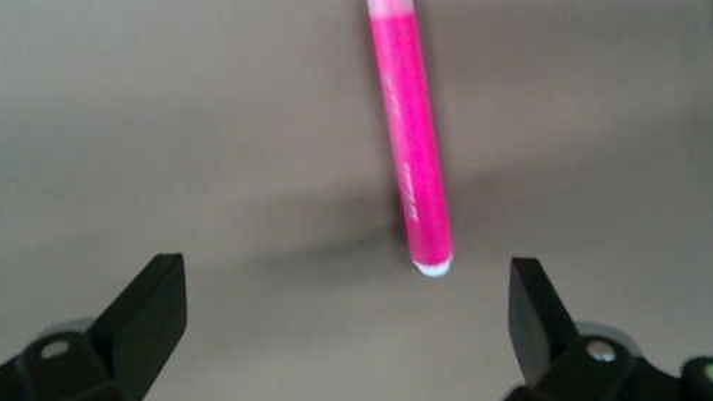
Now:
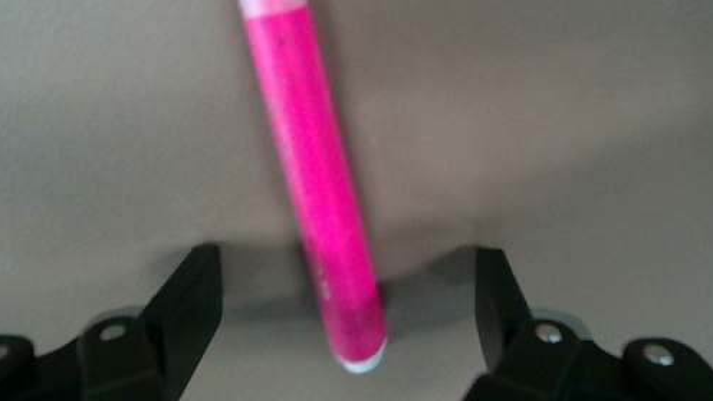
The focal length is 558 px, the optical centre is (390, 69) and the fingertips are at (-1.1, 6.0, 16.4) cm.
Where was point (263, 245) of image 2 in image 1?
[368, 185]
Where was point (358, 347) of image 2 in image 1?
[433, 256]
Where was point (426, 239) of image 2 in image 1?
[485, 184]
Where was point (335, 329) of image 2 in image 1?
[417, 243]
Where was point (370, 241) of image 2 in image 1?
[446, 183]
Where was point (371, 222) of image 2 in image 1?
[448, 168]
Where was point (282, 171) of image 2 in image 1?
[388, 127]
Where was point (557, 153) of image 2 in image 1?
[583, 126]
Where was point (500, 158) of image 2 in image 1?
[543, 128]
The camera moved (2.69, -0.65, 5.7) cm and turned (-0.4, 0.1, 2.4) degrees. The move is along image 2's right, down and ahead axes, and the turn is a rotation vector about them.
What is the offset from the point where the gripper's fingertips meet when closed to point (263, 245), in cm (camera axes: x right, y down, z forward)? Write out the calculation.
In image 1: (368, 185)
Lens distortion: small
Corrected for the turn = (368, 185) rotated by (0.4, -0.1, -2.4) degrees = (372, 182)
Parallax in x = 372 − 263 = 109 px
Pixels from centre = 372 − 390 = -18 px
Depth = (focal length × move right − pixels from centre × move ahead) ÷ parallax = (558 × 2.69 − (-18) × 5.7) ÷ 109 = (1501.02 − (-102.6)) ÷ 109 = 1603.62 ÷ 109 = 14.7 cm
Right of the camera = (x − centre x) × depth ÷ focal length = (263 − 390) × 14.7 ÷ 558 = -3.3 cm
Down from the camera = (y − centre y) × depth ÷ focal length = (245 − 69) × 14.7 ÷ 558 = 4.6 cm
Offset = (right, down, depth) − fingertips = (-3.3, 4.6, 14.7) − (-1.1, 6.0, 16.4) = (-2.2, -1.4, -1.7) cm
Would the fingertips close on that exact spot? maybe
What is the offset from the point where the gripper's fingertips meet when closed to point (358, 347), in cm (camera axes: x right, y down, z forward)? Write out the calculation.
In image 1: (433, 256)
Lens distortion: small
Corrected for the turn = (433, 256) rotated by (0.4, -0.1, -2.4) degrees = (440, 250)
Parallax in y = 250 − 347 = -97 px
Pixels from centre = 250 − 69 = 181 px
Depth = (focal length × move down − pixels from centre × move ahead) ÷ parallax = (558 × (-0.65) − 181 × 5.7) ÷ (-97) = (-362.7 − 1031.7) ÷ (-97) = -1394.4 ÷ (-97) = 14.4 cm
Right of the camera = (x − centre x) × depth ÷ focal length = (358 − 390) × 14.4 ÷ 558 = -0.8 cm
Down from the camera = (y − centre y) × depth ÷ focal length = (347 − 69) × 14.4 ÷ 558 = 7.2 cm
Offset = (right, down, depth) − fingertips = (-0.8, 7.2, 14.4) − (-1.1, 6.0, 16.4) = (0.3, 1.2, -2.0) cm
Would the fingertips close on that exact spot? yes
